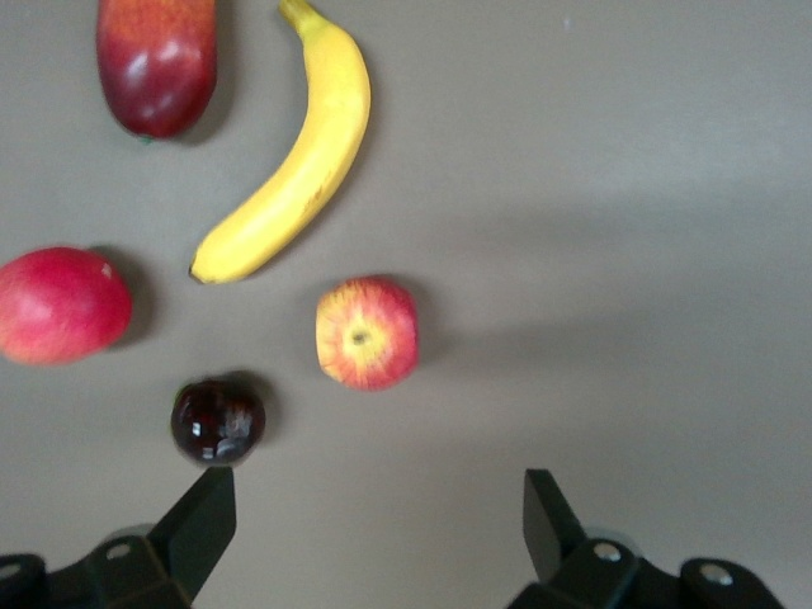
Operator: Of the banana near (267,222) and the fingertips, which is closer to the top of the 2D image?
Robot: The banana near (267,222) is nearer the top of the 2D image than the fingertips.
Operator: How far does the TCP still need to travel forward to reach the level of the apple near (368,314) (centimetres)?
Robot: 13.0 cm forward.
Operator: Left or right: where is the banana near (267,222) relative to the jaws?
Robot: Going by the photo, left.
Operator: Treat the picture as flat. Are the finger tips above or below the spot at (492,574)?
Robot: The finger tips appear above the spot at (492,574) in the picture.
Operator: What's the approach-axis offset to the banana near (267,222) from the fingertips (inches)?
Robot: 6.0 in more.
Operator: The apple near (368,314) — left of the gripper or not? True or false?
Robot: true
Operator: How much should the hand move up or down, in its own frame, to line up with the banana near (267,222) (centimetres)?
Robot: Go 10.4 cm up.
